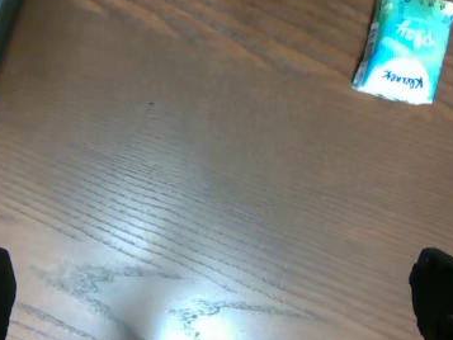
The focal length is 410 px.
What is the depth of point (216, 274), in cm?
33.6
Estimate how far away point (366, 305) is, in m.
0.334
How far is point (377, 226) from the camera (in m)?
0.328
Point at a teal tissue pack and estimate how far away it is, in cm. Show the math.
Pixel: (410, 31)
Edge pixels: (369, 35), (443, 57)
Span in pixels = sqrt((443 - 369)^2 + (57 - 35)^2) = 77 px
Real span: about 5.2 cm
Depth = focal length * real span / span in pixels = 410 * 5.2 / 77 = 27.7 cm
